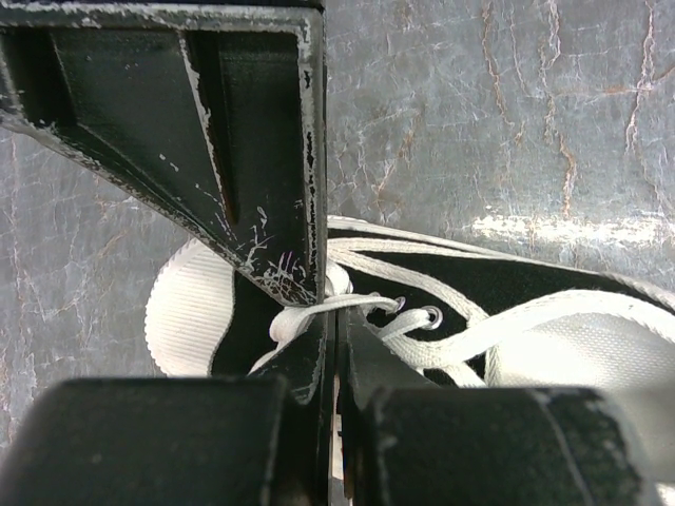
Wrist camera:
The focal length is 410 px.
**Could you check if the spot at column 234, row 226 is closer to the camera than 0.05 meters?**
No.

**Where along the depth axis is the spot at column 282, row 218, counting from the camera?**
0.107 meters.

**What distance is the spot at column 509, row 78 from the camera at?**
0.201 meters.

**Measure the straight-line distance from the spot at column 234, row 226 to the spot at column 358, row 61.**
0.151 meters.

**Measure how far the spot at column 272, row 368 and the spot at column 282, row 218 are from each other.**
0.040 meters.

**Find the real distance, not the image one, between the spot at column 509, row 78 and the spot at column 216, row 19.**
0.172 meters.

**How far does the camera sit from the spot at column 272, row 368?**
0.084 meters.

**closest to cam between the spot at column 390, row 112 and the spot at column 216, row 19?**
The spot at column 216, row 19.

